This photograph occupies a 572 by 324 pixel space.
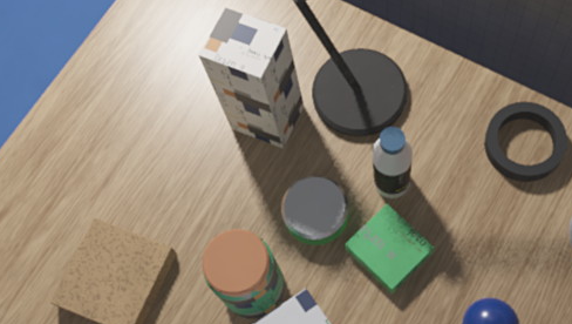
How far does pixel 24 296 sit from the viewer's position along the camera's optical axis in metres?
1.032

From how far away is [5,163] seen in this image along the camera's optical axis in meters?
1.106

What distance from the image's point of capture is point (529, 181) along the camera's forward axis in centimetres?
100.4

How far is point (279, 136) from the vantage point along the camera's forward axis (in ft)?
3.371

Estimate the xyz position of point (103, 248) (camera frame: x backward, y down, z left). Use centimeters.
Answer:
(-101.3, 10.8, 22.8)

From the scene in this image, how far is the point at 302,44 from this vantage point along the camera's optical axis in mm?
1121

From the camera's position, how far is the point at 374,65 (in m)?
1.075

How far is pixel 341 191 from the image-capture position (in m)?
0.995

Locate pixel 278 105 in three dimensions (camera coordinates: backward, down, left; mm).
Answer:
(-974, -70, 9)

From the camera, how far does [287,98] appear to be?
100.0cm

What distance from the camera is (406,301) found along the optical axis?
3.177 feet
